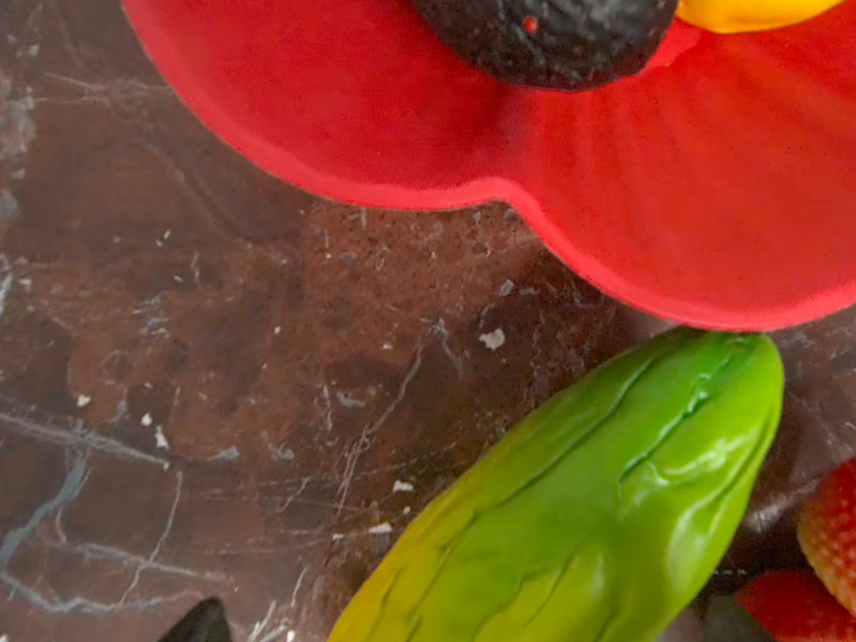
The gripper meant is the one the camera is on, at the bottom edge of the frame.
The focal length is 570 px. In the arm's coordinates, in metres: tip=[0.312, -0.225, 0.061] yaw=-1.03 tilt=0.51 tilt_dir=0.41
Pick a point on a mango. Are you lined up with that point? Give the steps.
Mango: at (538, 577)
Spot straight below the gripper: (457, 607)
Offset right in the image: about 0.015 m
Offset up in the image: about 0.005 m
Image right, in the arm's axes = (cos(yaw), sin(yaw)) = (cos(-1.03), sin(-1.03)) = (0.515, -0.857)
Image up, in the arm's axes = (-sin(yaw), cos(yaw)) = (0.857, 0.515)
Move = offset right * image right + offset up * image up = 0.015 * (0.515, -0.857) + 0.005 * (0.857, 0.515) = (0.012, -0.010) m
Goal = tip + move = (0.312, -0.225) + (0.012, -0.010) = (0.324, -0.235) m
Length of the move = sqrt(0.012^2 + (-0.010)^2) = 0.016 m
Lined up (within 0.02 m)? 0.016 < 0.02, so yes
